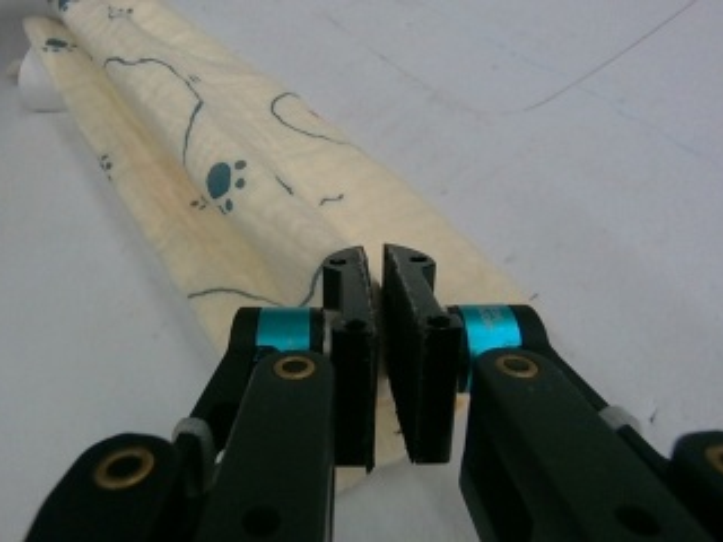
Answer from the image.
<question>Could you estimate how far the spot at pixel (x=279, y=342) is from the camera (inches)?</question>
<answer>3.2in</answer>
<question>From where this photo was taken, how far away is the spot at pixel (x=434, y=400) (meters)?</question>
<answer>0.081m</answer>
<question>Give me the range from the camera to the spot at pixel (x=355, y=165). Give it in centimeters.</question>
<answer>17.6cm</answer>
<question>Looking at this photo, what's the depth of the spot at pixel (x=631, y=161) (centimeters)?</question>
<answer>16.8cm</answer>
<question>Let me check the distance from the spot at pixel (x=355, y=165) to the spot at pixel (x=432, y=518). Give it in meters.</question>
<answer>0.114m</answer>
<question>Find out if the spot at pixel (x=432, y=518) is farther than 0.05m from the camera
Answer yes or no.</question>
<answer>Yes</answer>
